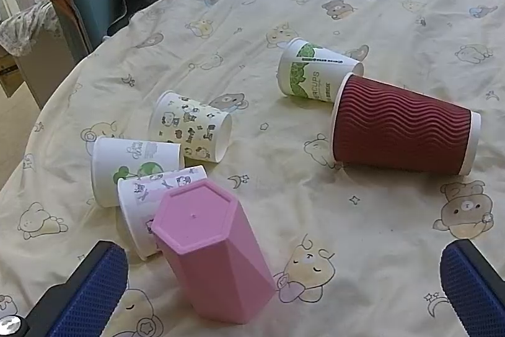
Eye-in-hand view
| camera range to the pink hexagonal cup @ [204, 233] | 198 millimetres |
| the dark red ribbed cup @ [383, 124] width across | 70 millimetres |
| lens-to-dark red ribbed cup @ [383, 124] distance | 319 millimetres |
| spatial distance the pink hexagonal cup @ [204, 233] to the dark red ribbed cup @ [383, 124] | 187 millimetres |
